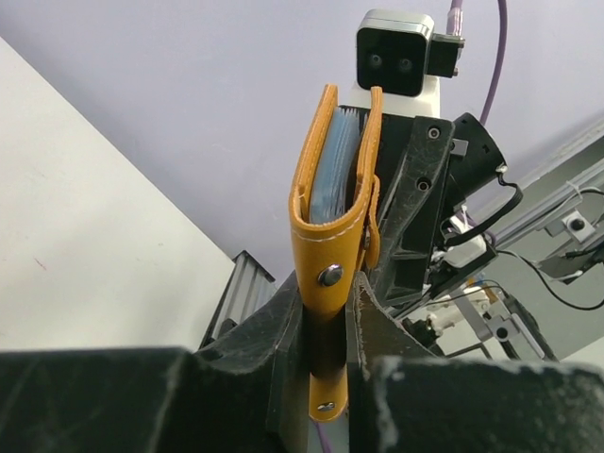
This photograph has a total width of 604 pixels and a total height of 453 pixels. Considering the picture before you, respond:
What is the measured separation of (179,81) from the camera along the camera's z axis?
71.9cm

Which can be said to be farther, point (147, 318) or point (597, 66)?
point (597, 66)

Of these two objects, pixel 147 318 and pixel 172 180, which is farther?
pixel 172 180

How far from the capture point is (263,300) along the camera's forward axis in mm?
801

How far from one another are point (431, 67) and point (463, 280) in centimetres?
40.9

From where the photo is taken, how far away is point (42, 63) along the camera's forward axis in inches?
28.15

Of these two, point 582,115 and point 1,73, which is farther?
point 582,115

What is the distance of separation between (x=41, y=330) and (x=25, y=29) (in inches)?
20.69

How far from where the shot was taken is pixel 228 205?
2.674 ft

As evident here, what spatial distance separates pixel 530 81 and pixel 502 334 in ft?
1.671

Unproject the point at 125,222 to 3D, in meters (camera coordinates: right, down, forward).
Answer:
(-0.257, -0.006, 0.629)

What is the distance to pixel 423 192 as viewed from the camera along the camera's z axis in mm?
206

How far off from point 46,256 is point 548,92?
0.847m

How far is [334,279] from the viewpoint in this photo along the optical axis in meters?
0.100

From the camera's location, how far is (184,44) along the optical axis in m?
0.695

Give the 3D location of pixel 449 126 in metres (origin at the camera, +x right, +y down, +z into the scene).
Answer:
(0.081, -0.054, 0.217)

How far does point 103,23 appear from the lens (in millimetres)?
688
